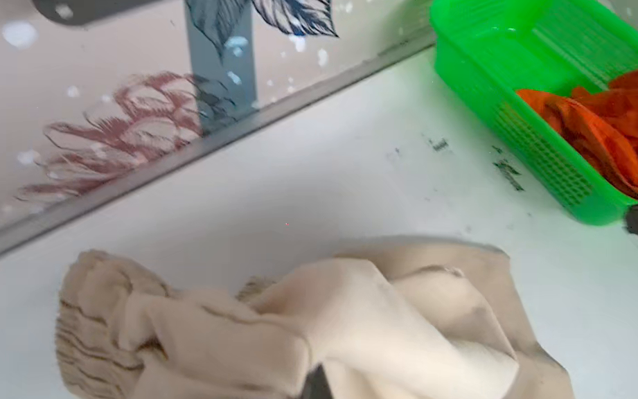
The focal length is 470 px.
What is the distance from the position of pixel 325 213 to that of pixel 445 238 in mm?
144

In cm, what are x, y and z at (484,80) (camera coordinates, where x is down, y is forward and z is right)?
(-14.6, 60.0, 21.2)

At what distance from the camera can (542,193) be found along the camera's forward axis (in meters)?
0.626

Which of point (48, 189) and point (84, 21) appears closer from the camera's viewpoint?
point (84, 21)

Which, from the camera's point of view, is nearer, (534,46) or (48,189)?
(48,189)

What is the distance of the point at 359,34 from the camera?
675mm

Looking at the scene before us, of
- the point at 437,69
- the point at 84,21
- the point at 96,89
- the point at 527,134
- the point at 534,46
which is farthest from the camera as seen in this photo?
the point at 534,46

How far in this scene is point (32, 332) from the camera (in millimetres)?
458

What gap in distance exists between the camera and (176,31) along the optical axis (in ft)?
1.550

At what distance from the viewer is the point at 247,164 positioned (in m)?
0.581

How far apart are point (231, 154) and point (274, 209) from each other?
0.293 ft

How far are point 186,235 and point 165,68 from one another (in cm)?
17.7

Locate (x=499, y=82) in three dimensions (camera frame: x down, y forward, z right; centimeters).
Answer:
(-13.8, 57.5, 22.2)

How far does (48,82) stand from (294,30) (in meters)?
0.298

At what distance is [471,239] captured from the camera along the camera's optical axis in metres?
0.577

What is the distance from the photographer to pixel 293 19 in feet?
1.869

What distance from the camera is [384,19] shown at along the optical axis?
0.689 meters

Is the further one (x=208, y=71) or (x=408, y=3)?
(x=408, y=3)

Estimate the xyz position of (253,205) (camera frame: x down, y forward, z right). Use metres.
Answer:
(0.004, 0.555, -0.079)

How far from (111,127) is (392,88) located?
1.278 ft

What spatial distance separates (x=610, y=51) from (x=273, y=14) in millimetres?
504

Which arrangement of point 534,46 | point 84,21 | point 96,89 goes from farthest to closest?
point 534,46
point 96,89
point 84,21

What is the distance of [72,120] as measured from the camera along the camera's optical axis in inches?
18.58
